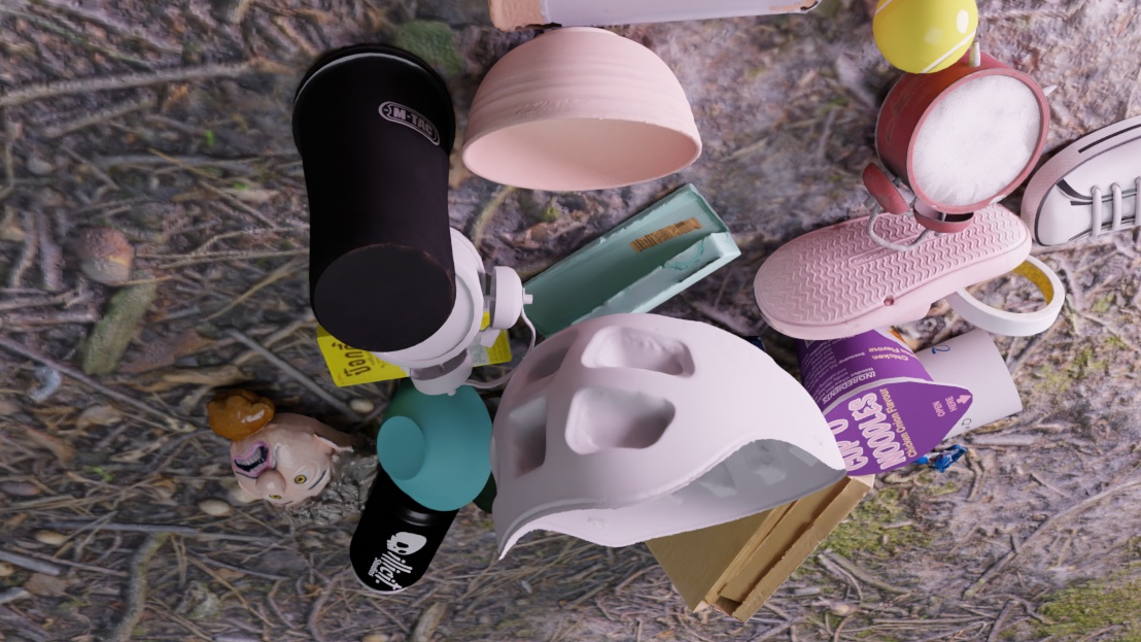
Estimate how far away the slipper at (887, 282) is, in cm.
74.9
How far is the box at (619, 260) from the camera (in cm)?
75.9
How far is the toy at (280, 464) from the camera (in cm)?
82.9
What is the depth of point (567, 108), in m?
0.57
